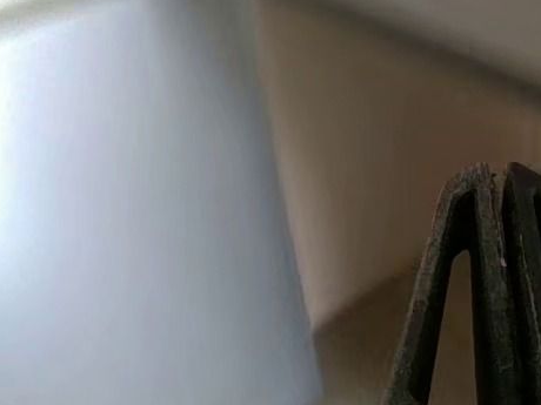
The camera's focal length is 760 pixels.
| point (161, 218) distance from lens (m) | 0.938 |
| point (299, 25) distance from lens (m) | 1.022 |
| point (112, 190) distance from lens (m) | 0.884 |
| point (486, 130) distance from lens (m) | 1.373 |
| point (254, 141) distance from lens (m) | 0.970 |
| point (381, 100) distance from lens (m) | 1.180 |
